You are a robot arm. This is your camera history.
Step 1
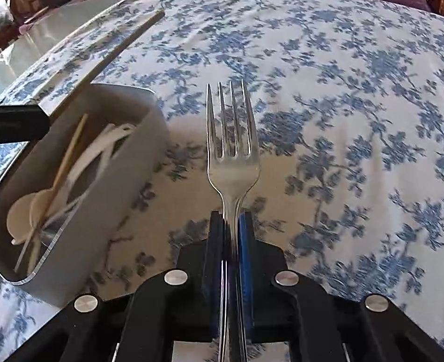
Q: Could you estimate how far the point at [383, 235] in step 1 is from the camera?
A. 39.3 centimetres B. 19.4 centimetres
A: B
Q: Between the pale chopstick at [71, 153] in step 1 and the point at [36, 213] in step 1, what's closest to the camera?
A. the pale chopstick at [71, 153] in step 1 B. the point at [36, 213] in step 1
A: B
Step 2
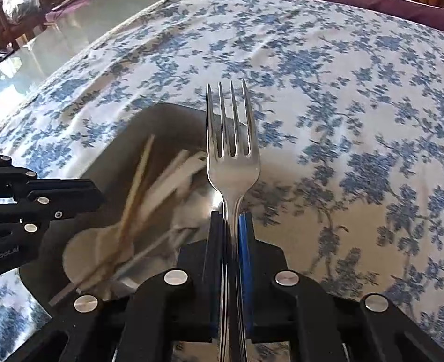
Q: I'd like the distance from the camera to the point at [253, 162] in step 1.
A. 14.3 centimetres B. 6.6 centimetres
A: A
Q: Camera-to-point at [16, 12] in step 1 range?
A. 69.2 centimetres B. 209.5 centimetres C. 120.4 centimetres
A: C
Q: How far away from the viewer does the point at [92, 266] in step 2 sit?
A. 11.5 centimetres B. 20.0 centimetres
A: B
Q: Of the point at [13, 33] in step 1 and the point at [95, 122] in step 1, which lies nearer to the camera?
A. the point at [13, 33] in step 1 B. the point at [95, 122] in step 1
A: B
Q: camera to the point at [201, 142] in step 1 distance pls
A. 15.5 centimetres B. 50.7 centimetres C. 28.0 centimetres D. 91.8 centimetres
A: C
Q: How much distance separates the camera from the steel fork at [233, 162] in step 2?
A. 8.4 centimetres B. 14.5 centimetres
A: B
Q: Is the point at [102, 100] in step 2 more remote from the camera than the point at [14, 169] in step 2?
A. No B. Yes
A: B
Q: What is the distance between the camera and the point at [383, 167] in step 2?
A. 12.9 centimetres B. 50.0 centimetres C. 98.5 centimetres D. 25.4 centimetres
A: D
